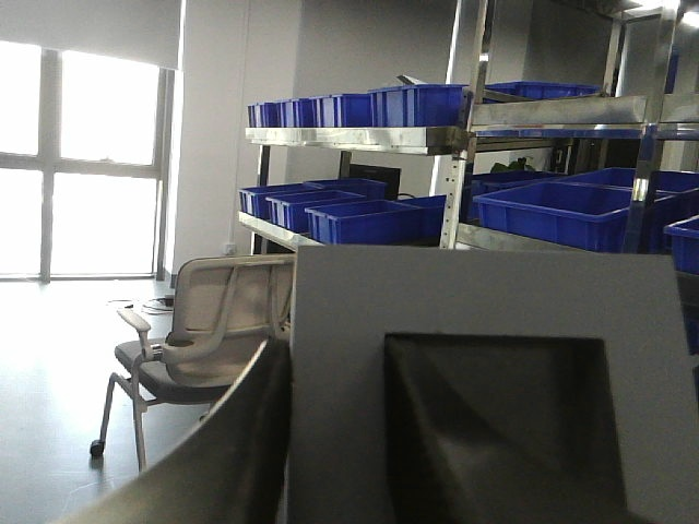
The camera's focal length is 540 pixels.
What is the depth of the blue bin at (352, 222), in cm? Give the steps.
Physical size ≈ 52.0 cm
Edges: (310, 222), (421, 222)
Apparent size = 421 − 310 = 111 px
Distance = focal length × physical size ÷ apparent size = 540 × 52.0 ÷ 111 = 253.0 cm
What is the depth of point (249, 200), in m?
3.286
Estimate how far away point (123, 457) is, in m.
2.040
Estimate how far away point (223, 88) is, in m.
4.057
